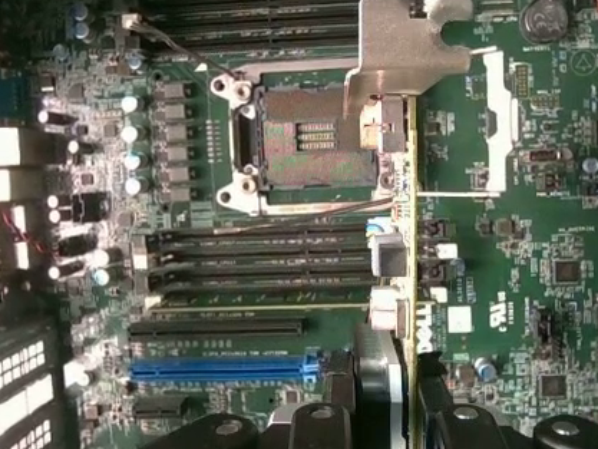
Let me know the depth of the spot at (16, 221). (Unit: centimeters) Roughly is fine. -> About 29 centimeters.
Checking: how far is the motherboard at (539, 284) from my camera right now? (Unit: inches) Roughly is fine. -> About 11 inches.
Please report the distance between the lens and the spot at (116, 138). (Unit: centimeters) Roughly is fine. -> About 30 centimeters.
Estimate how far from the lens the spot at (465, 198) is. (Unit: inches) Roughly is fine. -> About 11 inches.
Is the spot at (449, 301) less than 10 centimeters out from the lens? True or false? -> False.
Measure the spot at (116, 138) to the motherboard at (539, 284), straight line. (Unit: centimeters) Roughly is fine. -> About 23 centimeters.
